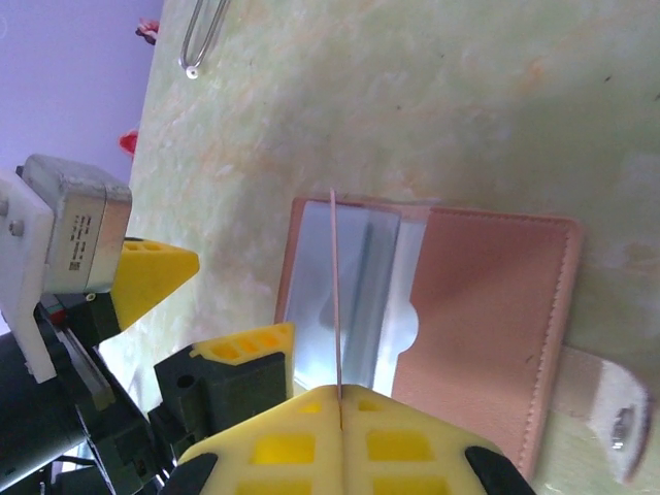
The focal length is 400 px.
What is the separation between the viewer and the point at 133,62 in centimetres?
61.4

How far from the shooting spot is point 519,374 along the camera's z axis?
13.8 cm

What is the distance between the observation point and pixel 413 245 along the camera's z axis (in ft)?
0.59

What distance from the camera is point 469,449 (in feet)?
0.21

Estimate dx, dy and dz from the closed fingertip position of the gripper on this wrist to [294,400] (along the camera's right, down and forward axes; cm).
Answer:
(-1.0, -0.5, -1.0)

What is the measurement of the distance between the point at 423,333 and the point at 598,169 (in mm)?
88

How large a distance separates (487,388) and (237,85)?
30.7 cm

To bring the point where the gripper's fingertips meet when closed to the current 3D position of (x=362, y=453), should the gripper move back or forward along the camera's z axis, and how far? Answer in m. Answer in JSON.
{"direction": "back", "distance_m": 0.029}

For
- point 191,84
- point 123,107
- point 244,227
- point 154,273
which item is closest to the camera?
point 154,273

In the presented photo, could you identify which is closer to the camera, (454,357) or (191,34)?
(454,357)

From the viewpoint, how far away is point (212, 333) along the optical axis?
31.9 centimetres

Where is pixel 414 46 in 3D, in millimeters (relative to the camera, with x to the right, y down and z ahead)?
(41, -101, 199)

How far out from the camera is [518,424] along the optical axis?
136 millimetres

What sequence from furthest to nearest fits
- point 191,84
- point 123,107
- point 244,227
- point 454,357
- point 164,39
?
1. point 123,107
2. point 164,39
3. point 191,84
4. point 244,227
5. point 454,357

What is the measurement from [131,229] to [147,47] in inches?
12.09

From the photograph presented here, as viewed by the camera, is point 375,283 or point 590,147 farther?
point 375,283

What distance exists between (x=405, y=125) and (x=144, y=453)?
0.600 feet

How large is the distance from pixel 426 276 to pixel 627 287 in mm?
71

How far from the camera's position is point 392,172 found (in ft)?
0.65

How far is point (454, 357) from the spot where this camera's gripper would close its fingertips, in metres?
0.08

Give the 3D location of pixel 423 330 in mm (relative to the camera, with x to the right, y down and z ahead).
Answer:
(38, 35, 169)

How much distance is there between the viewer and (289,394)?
0.18 metres

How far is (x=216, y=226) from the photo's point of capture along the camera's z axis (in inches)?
13.34

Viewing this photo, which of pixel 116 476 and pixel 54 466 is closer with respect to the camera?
pixel 116 476

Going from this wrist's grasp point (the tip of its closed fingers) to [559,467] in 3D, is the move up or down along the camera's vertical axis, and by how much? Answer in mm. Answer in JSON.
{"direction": "down", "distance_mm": 34}

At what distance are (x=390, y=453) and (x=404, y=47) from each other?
19.3 centimetres

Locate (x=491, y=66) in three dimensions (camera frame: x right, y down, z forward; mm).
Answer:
(66, -76, 166)
